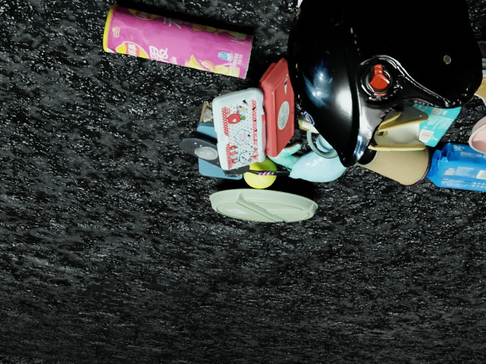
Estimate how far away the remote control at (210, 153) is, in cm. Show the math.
Edges: (183, 137), (247, 171)
Physical size across the line of sight ~ 12.8 cm
Apparent size = sqrt((247 - 183)**2 + (171 - 137)**2) = 72 px
Focal length ~ 630 px
Depth = focal length * physical size / apparent size = 630 * 12.8 / 72 = 112.0 cm
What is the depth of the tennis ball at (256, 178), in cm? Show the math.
Edges: (243, 176), (276, 176)
Physical size across the line of sight ~ 6.6 cm
Apparent size = 276 - 243 = 33 px
Depth = focal length * physical size / apparent size = 630 * 6.6 / 33 = 126.0 cm
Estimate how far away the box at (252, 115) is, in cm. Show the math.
Edges: (285, 60), (223, 169)
Physical size across the line of sight ~ 20.9 cm
Apparent size = sqrt((285 - 223)**2 + (169 - 60)**2) = 125 px
Depth = focal length * physical size / apparent size = 630 * 20.9 / 125 = 105.3 cm
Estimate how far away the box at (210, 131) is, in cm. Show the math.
Edges: (202, 109), (242, 176)
Physical size across the line of sight ~ 14.5 cm
Apparent size = sqrt((242 - 202)**2 + (176 - 109)**2) = 78 px
Depth = focal length * physical size / apparent size = 630 * 14.5 / 78 = 117.1 cm
